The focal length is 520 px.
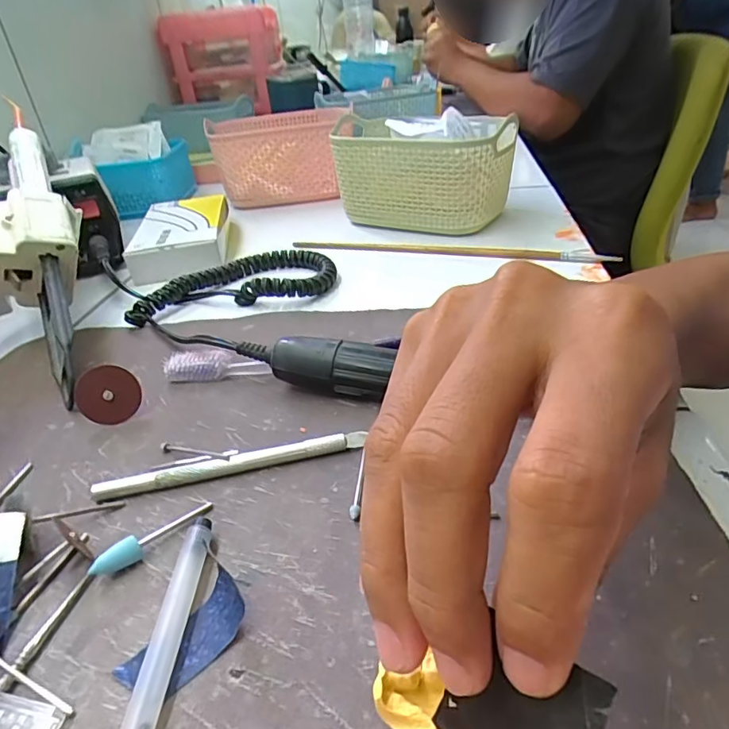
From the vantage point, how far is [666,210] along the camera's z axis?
3.473 ft

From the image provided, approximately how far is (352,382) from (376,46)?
159.5cm

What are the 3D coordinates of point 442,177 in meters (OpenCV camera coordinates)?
(0.066, -0.159, 0.444)

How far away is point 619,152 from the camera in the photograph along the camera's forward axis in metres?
1.003

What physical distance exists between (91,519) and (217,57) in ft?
2.942

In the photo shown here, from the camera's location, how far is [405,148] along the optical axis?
43.9cm

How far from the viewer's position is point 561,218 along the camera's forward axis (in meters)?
0.490

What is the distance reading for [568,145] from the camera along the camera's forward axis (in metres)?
0.967

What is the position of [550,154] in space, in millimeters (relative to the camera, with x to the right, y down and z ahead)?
(350, -395, 984)

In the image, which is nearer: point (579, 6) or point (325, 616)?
point (325, 616)

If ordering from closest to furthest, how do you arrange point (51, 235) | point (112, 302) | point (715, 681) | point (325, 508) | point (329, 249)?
point (715, 681), point (325, 508), point (51, 235), point (112, 302), point (329, 249)

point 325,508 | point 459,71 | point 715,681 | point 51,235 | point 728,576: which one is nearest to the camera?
point 715,681

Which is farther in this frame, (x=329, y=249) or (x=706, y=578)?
(x=329, y=249)

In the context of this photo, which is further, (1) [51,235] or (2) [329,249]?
(2) [329,249]

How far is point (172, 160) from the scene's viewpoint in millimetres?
648

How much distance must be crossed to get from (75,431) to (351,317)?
17.9cm

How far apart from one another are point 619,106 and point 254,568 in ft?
3.393

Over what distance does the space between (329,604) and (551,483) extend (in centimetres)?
12.1

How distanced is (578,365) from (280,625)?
5.34 inches

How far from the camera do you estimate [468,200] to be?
449mm

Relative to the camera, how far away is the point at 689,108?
0.889 m

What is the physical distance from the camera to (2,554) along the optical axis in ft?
0.641

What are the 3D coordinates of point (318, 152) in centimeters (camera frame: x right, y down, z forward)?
(-5.0, -23.1, 57.1)
